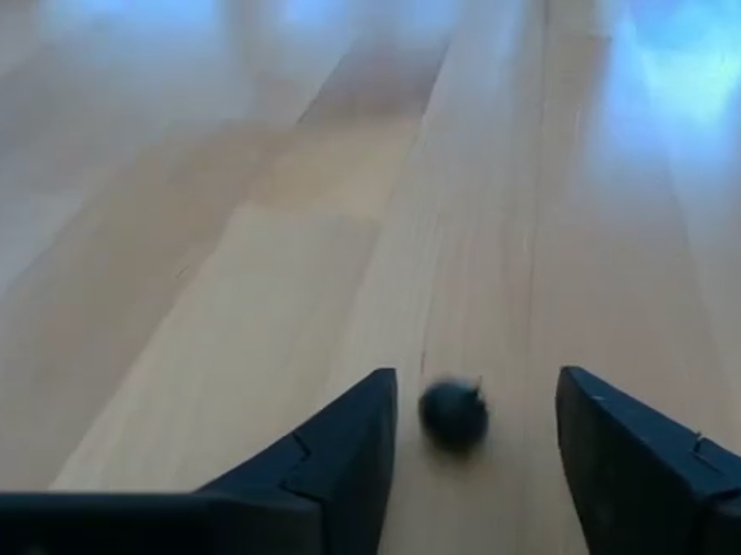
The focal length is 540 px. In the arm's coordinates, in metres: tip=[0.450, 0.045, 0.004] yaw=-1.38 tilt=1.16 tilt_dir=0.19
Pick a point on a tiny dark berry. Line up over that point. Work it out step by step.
Tiny dark berry: at (455, 413)
Where the gripper would land: (479, 403)
Gap right in the picture ≈ -0.005 m
Gap up in the picture ≈ -0.002 m
Picture right, in the arm's axes = (cos(yaw), sin(yaw)) = (cos(-1.38), sin(-1.38)) = (0.190, -0.982)
Picture up, in the arm's axes = (-sin(yaw), cos(yaw)) = (0.982, 0.190)
Move = gap right * picture right + gap up * picture up = -0.005 * (0.190, -0.982) + (-0.002) * (0.982, 0.190) = (-0.003, 0.005) m
Target = tip + move = (0.450, 0.045) + (-0.003, 0.005) = (0.447, 0.050) m
Distance to move = sqrt((-0.003)^2 + 0.005^2) = 0.006 m
Lined up already (within 0.02 m)? 0.006 < 0.02, so yes
